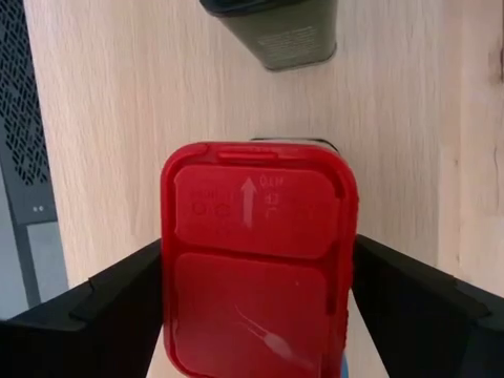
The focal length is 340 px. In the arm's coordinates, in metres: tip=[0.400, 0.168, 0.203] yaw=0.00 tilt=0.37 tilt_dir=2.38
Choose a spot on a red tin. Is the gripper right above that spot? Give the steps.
Red tin: at (256, 261)
Where the gripper would land: (265, 251)
Error right in the picture ~ 0.003 m
Error up in the picture ~ 0.005 m, ignoring height (the point only appears below the landing spot because of the viewpoint)
Picture right, in the arm's axes = (cos(yaw), sin(yaw)) = (cos(0.00), sin(0.00)) = (1.000, 0.000)
Picture up, in the arm's axes = (-sin(yaw), cos(yaw)) = (0.000, 1.000)
Move = error right * picture right + error up * picture up = 0.003 * (1.000, 0.000) + 0.005 * (0.000, 1.000) = (0.003, 0.005) m
Target = tip + move = (0.400, 0.168) + (0.003, 0.005) = (0.403, 0.173) m
Length of the move = sqrt(0.003**2 + 0.005**2) = 0.006 m
Lined up (within 0.02 m)? 0.006 < 0.02, so yes
